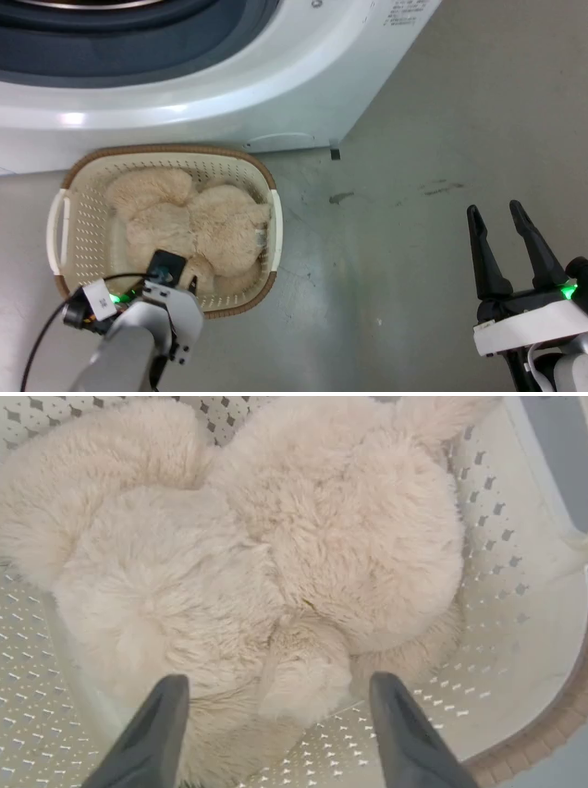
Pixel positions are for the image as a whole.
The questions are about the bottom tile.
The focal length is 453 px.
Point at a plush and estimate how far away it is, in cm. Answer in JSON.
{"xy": [244, 570], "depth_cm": 19.5}
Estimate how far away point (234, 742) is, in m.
0.231
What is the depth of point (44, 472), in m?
0.211
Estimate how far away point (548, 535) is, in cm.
18.2
